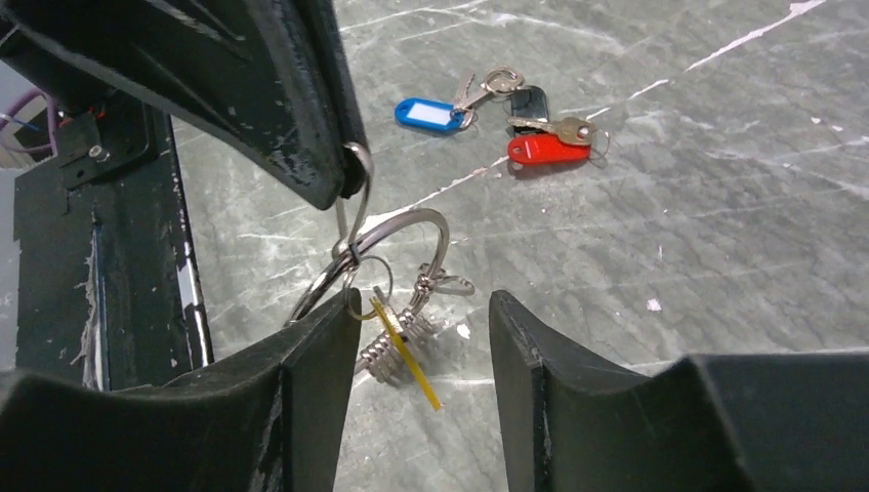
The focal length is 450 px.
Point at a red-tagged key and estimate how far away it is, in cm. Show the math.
Pixel: (532, 149)
Edge pixels: (507, 150), (590, 150)
Span in pixels = 590 - 507 = 83 px
True span ≈ 4.8 cm
Depth = focal length * true span / span in pixels = 450 * 4.8 / 83 = 26.0 cm
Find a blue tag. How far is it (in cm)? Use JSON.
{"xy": [420, 113], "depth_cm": 29.4}
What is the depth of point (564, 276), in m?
0.232
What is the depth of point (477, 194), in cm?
26.4
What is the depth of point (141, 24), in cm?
9.5
